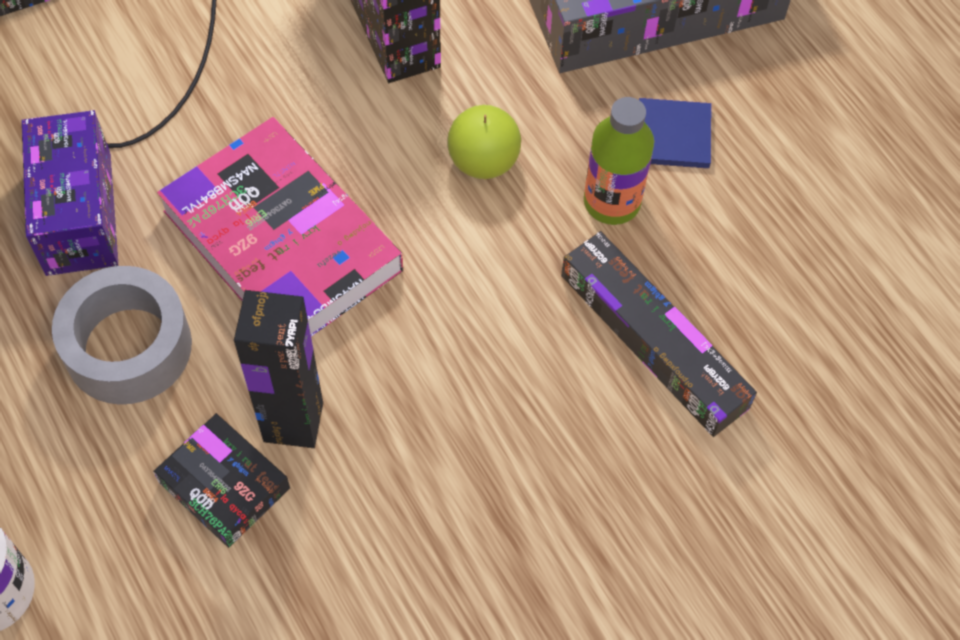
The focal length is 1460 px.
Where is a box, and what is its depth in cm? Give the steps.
Pixel: (69, 193)
Opposite edges: (62, 114), (73, 271)
Size in pixels = √((73 − 62)² + (271 − 114)²) = 157 px
True size ≈ 14.3 cm
Distance from the camera = focal length × true size ÷ size in pixels = 1460 × 14.3 ÷ 157 = 133.0 cm
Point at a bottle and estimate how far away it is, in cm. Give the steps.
Pixel: (619, 163)
Opposite edges: (590, 154), (649, 166)
Size in pixels = √((649 − 590)² + (166 − 154)²) = 60 px
True size ≈ 5.4 cm
Distance from the camera = focal length × true size ÷ size in pixels = 1460 × 5.4 ÷ 60 = 131.4 cm
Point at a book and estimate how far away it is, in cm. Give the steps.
Pixel: (281, 225)
Opposite edges: (214, 154), (349, 308)
Size in pixels = √((349 − 214)² + (308 − 154)²) = 205 px
True size ≈ 19.8 cm
Distance from the camera = focal length × true size ÷ size in pixels = 1460 × 19.8 ÷ 205 = 141.0 cm
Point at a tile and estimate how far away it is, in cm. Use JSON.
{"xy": [679, 132], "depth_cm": 141.7}
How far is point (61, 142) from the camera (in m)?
1.32
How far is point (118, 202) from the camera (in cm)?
138.1
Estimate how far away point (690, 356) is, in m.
1.27
